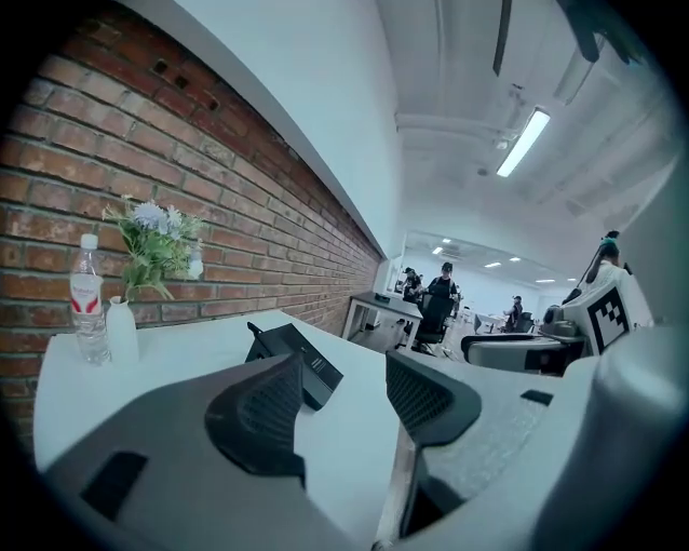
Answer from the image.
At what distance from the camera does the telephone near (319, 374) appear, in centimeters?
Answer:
Maybe 31.9 cm.
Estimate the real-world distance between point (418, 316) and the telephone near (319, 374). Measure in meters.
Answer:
About 1.581 m, straight-line.
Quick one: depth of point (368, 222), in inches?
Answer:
Looks like 52.0 in.
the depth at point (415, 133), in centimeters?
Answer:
148.6 cm or so.
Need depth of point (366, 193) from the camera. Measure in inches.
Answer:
Its depth is about 44.0 in.
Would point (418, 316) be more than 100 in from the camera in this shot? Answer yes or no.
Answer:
no
